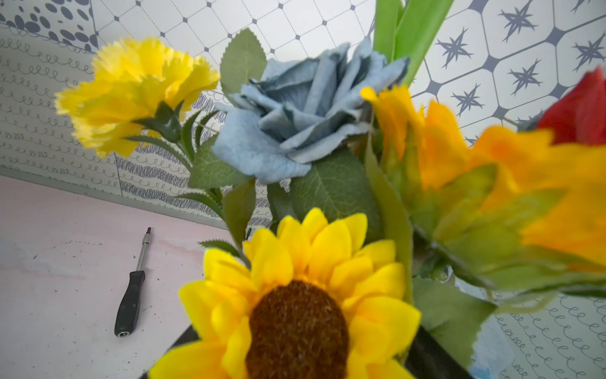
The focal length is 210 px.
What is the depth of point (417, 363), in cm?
6.2
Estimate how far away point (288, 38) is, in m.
0.331
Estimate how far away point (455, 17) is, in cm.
31.5
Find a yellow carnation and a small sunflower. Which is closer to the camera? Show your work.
Yellow carnation: pixel (146, 74), depth ≈ 9.5 cm
Small sunflower: pixel (312, 315), depth ≈ 6.8 cm
Comparison: 6.8 < 9.5
Closer: small sunflower
